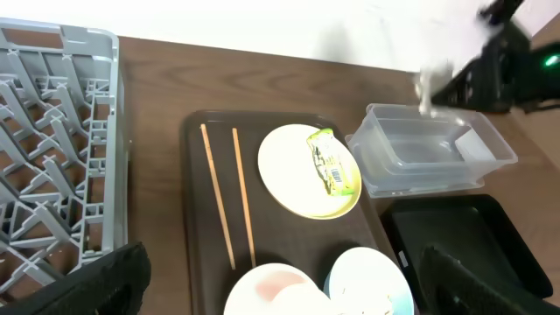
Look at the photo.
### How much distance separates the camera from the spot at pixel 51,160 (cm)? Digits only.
28.0

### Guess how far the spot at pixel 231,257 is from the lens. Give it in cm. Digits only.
36.9

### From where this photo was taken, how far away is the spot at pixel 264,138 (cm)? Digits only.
48.0

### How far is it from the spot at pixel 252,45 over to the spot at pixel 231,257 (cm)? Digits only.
46.3

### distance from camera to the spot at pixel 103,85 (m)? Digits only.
0.451

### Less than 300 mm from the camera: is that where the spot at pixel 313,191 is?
nope

